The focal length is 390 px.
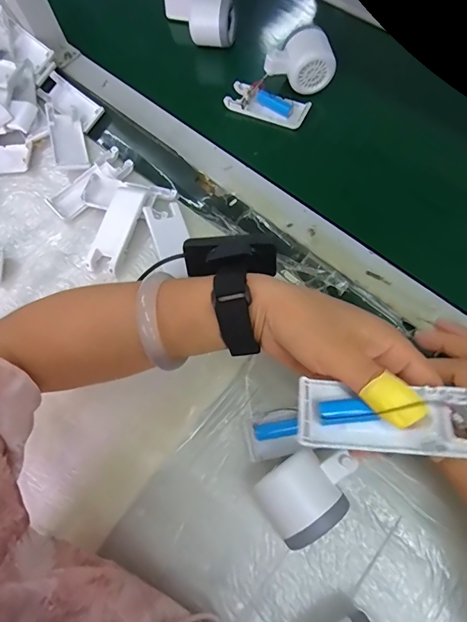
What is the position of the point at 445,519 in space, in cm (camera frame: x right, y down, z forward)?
(17.4, 17.2, 32.3)

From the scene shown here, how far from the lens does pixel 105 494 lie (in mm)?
342

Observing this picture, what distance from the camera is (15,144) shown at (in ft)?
1.642

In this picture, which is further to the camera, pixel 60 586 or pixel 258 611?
pixel 258 611

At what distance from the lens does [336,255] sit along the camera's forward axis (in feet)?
1.367

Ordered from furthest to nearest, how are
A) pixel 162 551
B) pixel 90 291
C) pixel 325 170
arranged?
pixel 325 170
pixel 162 551
pixel 90 291

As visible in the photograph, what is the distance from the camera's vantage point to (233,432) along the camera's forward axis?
1.184ft

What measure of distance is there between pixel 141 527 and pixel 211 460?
0.079 metres

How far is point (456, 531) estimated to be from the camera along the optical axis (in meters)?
0.318

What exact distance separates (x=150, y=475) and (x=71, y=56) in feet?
1.888

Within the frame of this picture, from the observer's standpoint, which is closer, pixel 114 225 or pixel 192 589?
pixel 192 589

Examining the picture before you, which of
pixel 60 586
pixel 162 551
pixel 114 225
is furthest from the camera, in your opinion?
pixel 114 225

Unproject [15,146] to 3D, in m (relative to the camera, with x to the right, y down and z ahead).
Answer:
(-0.272, -0.206, 0.491)

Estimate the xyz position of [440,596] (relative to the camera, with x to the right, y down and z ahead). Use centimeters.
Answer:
(15.9, 22.0, 30.2)

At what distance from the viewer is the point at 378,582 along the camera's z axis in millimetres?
310

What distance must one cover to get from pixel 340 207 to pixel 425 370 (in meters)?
0.293

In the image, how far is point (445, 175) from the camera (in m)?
0.463

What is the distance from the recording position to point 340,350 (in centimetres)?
23.7

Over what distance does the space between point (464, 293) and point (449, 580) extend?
284 mm

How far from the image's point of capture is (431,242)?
467 mm

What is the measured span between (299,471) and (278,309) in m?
0.138

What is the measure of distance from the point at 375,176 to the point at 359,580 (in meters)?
0.419

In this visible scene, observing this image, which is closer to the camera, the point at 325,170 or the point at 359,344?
the point at 359,344
